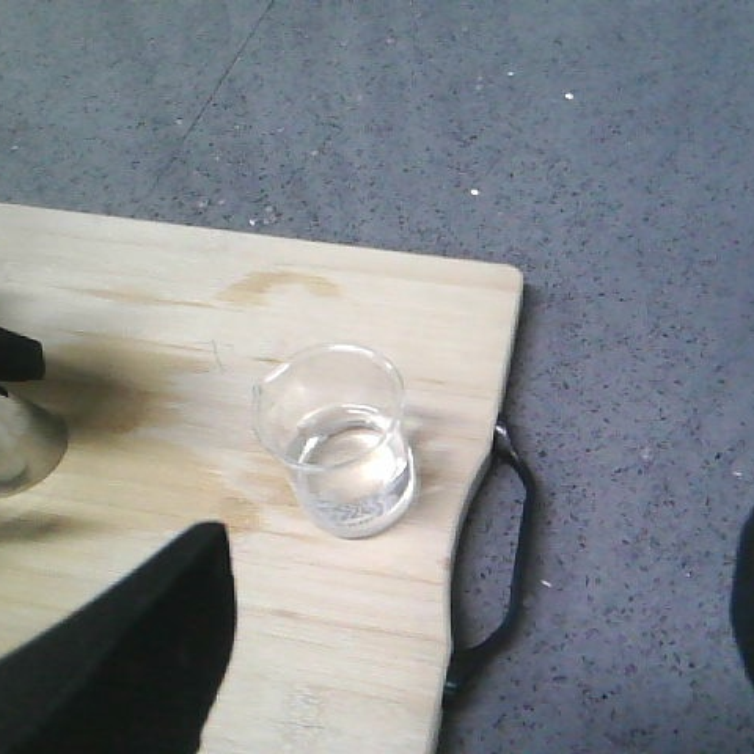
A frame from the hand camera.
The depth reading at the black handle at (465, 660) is 10.5 in.
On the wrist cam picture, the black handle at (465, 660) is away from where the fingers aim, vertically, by 4.7 in down.
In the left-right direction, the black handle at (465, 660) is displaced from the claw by 0.3 in to the left.
